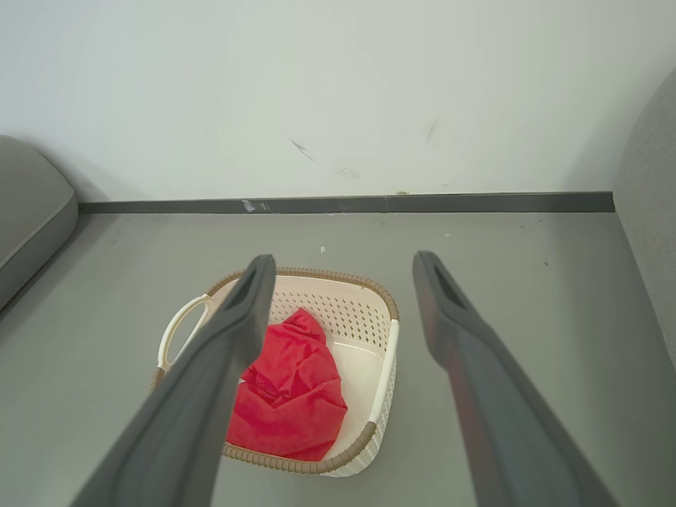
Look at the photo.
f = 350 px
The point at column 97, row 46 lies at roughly 59.3cm from the camera.
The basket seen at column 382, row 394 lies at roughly 33.7cm from the camera.
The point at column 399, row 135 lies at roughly 59.2cm from the camera.
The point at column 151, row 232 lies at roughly 89.6cm from the camera.
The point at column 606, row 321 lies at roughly 48.3cm from the camera.
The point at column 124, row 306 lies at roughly 72.4cm from the camera.
